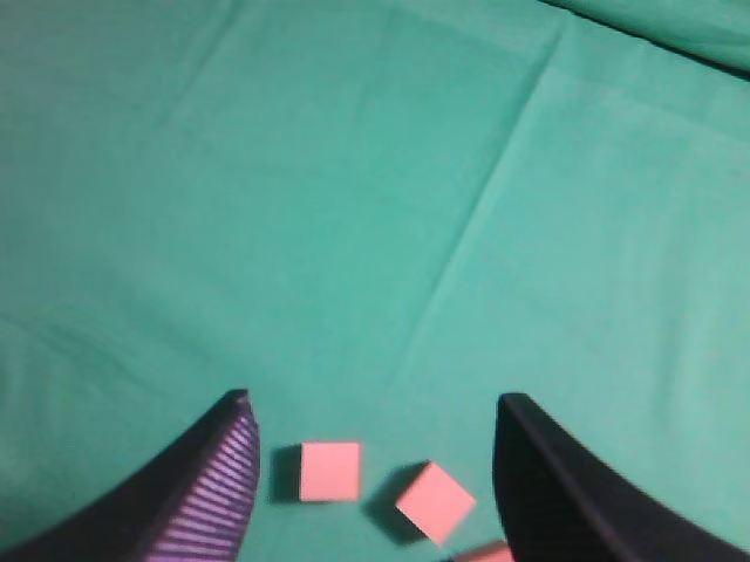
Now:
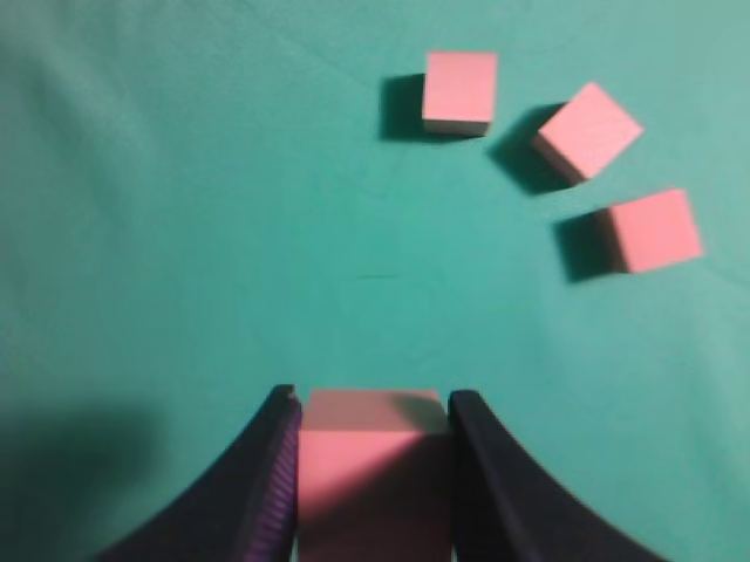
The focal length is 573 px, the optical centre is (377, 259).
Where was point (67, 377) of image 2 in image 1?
out of view
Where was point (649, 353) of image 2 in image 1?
out of view
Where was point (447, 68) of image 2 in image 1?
[318, 456]
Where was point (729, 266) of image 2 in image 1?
out of view
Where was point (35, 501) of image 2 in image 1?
out of view
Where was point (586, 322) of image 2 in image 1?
out of view
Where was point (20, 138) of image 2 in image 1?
out of view
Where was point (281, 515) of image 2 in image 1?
on the gripper
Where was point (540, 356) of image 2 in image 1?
out of view
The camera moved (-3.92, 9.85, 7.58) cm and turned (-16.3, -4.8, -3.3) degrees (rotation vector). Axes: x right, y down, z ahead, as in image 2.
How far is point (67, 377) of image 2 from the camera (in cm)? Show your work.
In image 1: out of view, so can't triangulate
Estimated depth ≈ 30.4 cm
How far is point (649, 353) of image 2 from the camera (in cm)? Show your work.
In image 1: out of view, so can't triangulate
Estimated depth ≈ 27.8 cm
